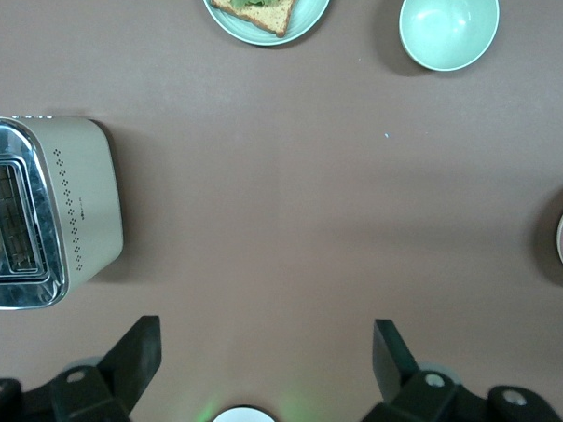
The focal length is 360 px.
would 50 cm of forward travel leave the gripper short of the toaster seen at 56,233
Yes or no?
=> No
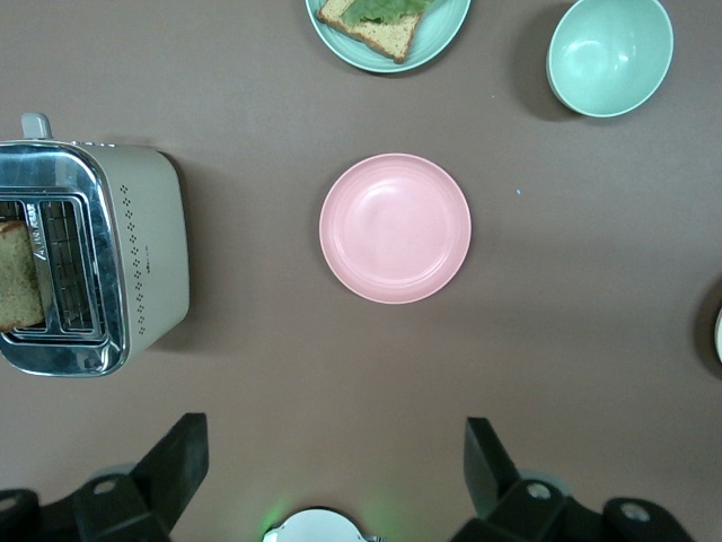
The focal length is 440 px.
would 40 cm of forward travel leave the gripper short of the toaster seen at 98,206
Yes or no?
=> No
